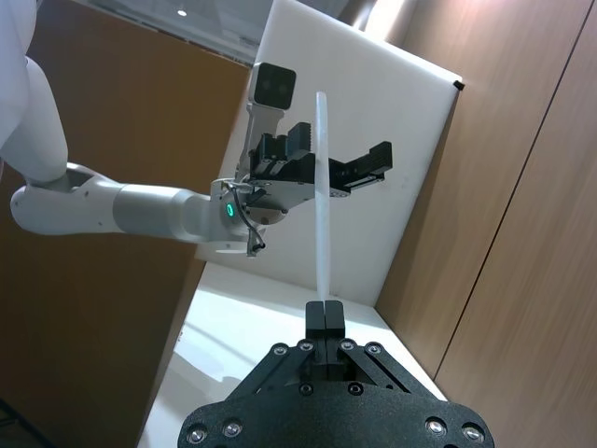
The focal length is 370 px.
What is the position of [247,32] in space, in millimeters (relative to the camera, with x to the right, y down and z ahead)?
(-656, -2399, 4546)

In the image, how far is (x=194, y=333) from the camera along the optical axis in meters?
0.62

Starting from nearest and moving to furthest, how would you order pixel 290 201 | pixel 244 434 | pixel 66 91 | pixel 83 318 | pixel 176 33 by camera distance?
pixel 244 434
pixel 290 201
pixel 66 91
pixel 83 318
pixel 176 33

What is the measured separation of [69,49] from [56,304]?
0.65 meters

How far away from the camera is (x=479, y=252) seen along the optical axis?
71.5 cm

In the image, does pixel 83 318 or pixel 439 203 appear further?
pixel 83 318

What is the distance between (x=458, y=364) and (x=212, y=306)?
0.49 m

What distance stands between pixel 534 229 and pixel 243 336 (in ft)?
1.74

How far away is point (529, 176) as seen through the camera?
0.65m

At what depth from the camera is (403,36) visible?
150.6cm

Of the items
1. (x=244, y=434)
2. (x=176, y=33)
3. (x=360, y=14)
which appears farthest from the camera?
(x=176, y=33)

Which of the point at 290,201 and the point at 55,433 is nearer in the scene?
the point at 290,201

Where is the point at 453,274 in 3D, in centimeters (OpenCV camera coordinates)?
(32.5, 10.7, 77.3)

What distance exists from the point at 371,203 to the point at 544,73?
0.47m

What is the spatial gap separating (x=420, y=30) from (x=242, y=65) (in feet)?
2.68

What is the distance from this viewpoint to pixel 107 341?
1005 millimetres

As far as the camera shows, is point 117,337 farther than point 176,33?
No

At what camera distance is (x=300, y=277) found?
3.269 ft

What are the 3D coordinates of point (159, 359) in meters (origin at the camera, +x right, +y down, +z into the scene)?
(-0.399, 0.383, 1.029)

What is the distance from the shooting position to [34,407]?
103.8 cm

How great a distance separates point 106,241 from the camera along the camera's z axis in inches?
37.12

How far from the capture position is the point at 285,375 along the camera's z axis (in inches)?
5.33

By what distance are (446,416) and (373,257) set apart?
93.7cm
